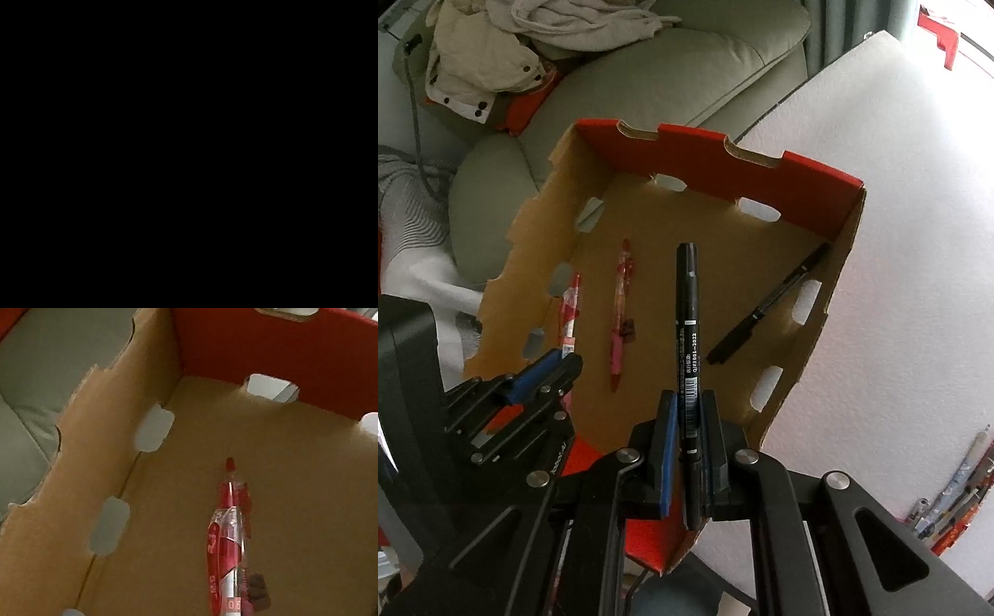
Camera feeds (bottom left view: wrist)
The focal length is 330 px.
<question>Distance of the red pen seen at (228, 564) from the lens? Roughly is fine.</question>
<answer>12 cm, roughly.</answer>
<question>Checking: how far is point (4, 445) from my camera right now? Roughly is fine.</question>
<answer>Approximately 37 cm.</answer>
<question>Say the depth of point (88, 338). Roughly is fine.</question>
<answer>Maybe 44 cm.</answer>
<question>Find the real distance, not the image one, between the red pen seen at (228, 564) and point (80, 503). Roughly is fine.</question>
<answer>My estimate is 9 cm.</answer>
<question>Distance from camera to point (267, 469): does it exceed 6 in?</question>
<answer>Yes.</answer>
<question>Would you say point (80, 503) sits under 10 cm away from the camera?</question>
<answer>No.</answer>
